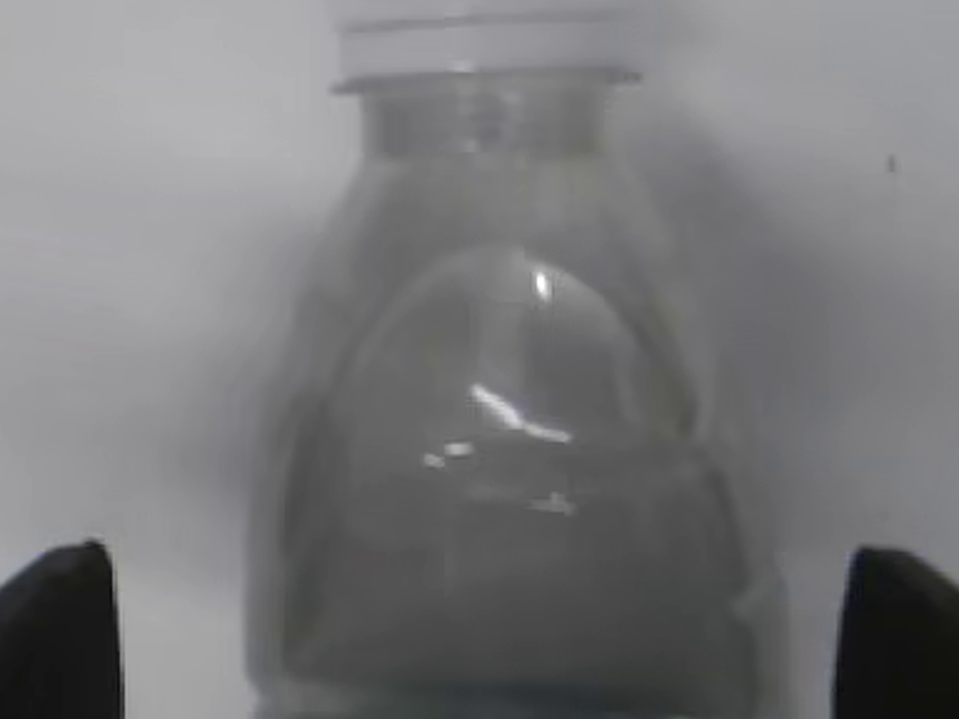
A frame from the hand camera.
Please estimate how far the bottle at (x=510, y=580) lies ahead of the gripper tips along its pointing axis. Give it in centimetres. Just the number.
3.0
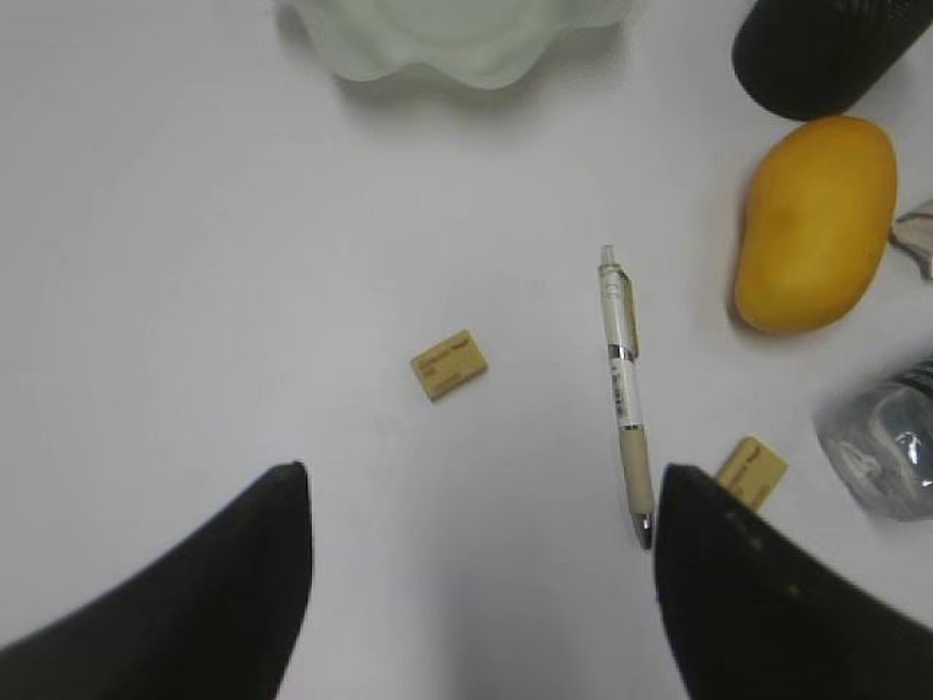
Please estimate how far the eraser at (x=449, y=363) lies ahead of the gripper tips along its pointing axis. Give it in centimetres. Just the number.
20.6
